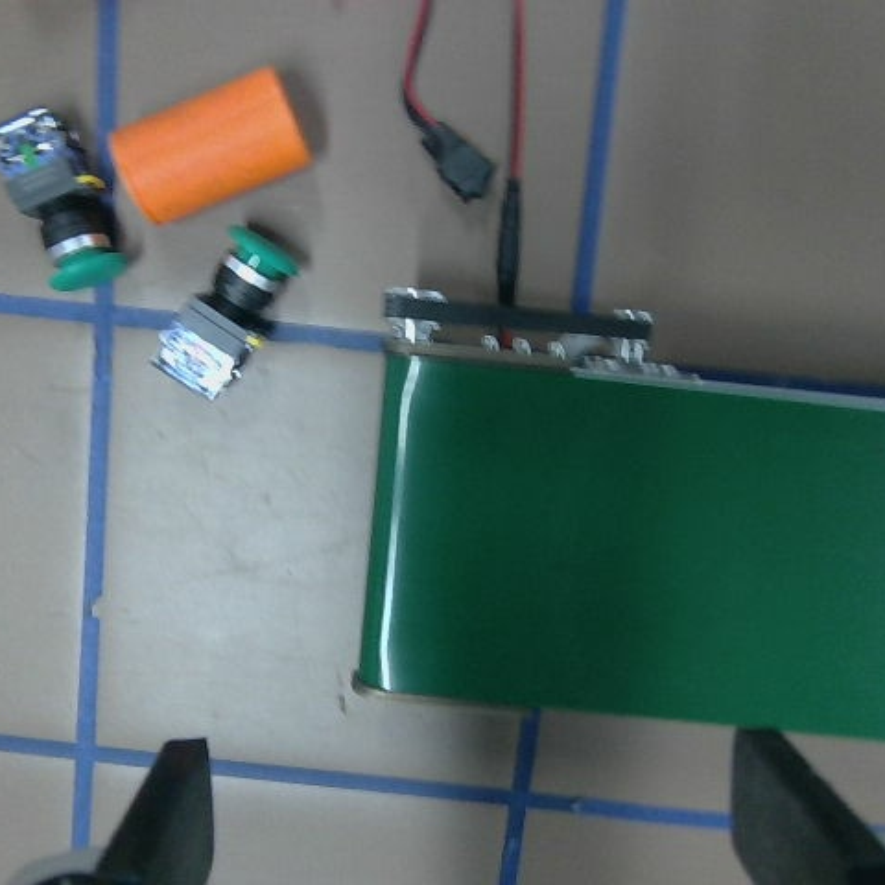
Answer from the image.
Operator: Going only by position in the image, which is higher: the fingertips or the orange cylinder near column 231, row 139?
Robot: the orange cylinder near column 231, row 139
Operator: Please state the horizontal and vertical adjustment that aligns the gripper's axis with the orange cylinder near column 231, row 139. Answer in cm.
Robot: left by 8.7; up by 16.7
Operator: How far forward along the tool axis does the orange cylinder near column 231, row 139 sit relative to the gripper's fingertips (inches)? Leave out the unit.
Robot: 9.3
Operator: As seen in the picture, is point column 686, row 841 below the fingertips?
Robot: yes
